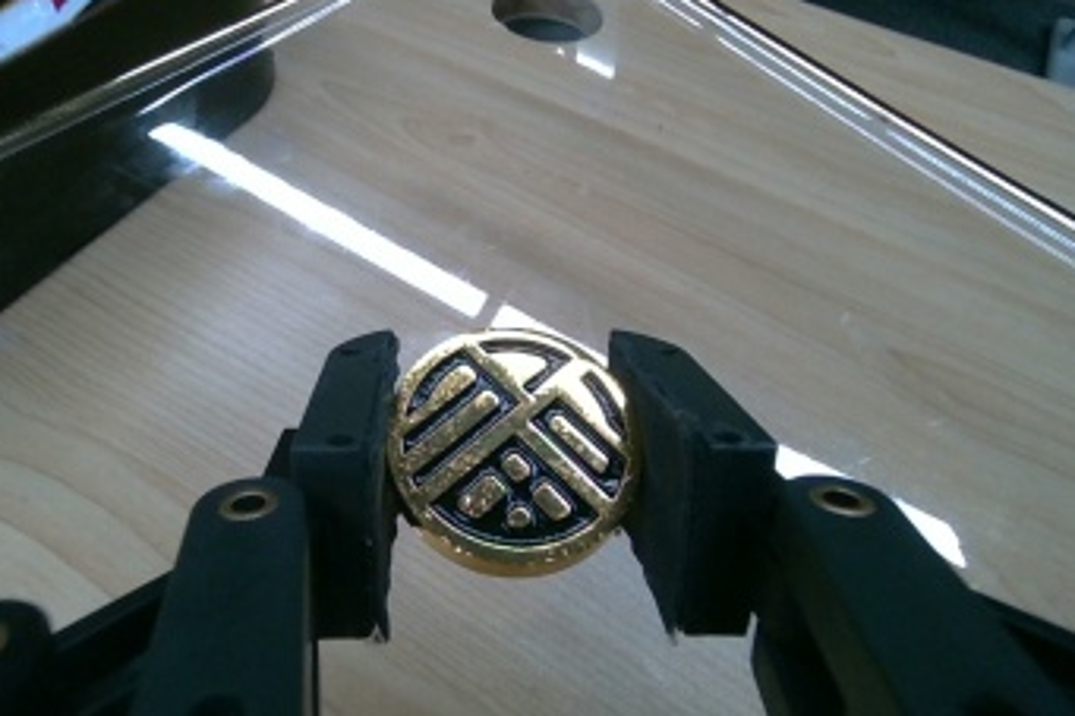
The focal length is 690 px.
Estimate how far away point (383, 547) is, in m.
0.077
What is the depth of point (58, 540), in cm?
16.3
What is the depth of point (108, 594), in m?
0.157
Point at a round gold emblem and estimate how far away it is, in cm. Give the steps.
Position in the image: (512, 455)
Opposite edges: (512, 332), (512, 575)
Apparent span = 575 − 332 = 243 px
Actual span ≈ 3.1 cm
Distance = focal length × actual span ÷ apparent span = 690 × 3.1 ÷ 243 = 8.8 cm
